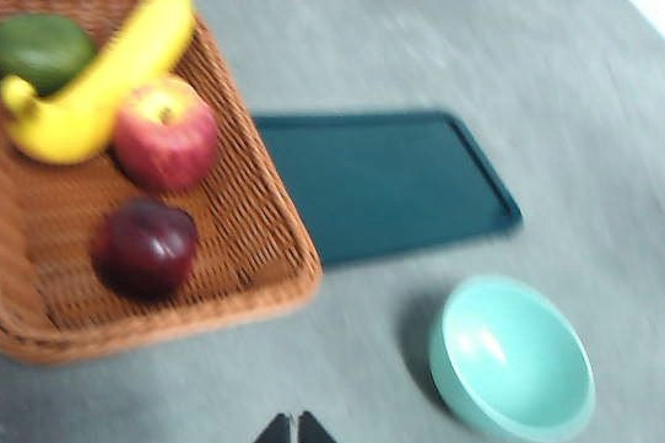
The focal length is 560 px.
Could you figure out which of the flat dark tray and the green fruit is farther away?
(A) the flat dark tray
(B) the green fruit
(A) the flat dark tray
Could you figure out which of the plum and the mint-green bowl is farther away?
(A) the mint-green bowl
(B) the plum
(A) the mint-green bowl
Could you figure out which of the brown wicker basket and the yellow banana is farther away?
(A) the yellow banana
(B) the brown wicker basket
(A) the yellow banana
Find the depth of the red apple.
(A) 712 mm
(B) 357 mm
(B) 357 mm
